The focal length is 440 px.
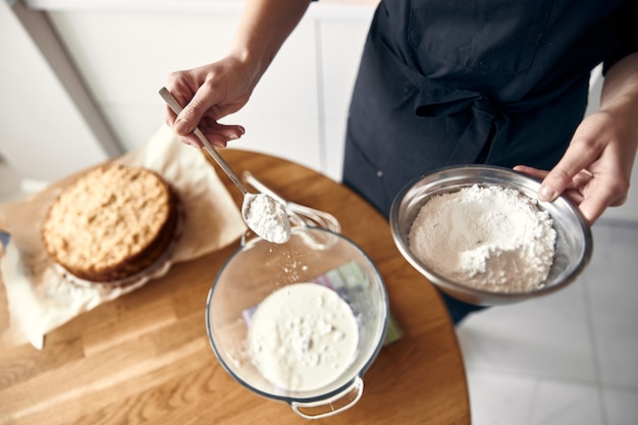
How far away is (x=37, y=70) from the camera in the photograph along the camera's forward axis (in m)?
1.10

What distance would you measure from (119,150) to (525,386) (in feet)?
4.48

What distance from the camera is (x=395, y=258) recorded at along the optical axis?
26.1 inches

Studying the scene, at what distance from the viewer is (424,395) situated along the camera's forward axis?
1.82 ft

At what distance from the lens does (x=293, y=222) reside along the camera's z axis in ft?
2.25

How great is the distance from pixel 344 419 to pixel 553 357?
2.59 feet

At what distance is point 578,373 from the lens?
3.51 ft

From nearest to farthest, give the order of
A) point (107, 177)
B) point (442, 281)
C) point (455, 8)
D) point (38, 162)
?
1. point (442, 281)
2. point (455, 8)
3. point (107, 177)
4. point (38, 162)

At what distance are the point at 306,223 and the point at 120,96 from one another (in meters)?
0.85

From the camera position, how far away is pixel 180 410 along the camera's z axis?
56 centimetres

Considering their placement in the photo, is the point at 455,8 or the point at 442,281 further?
the point at 455,8

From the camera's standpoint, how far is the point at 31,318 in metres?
0.64

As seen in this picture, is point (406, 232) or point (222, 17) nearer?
point (406, 232)

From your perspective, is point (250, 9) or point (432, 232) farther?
point (250, 9)

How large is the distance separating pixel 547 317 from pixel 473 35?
2.91ft

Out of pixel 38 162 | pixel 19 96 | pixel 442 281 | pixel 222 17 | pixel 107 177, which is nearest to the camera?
pixel 442 281

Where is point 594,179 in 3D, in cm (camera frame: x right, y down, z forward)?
(29, -3, 47)

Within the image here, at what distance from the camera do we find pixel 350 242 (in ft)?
2.01

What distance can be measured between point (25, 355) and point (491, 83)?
0.75 metres

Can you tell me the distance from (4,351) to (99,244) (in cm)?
19

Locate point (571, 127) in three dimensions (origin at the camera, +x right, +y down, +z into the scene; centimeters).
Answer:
(39, -13, 67)

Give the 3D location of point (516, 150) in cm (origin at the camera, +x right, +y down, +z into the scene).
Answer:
(29, -9, 65)

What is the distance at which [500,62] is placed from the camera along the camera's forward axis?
1.84ft
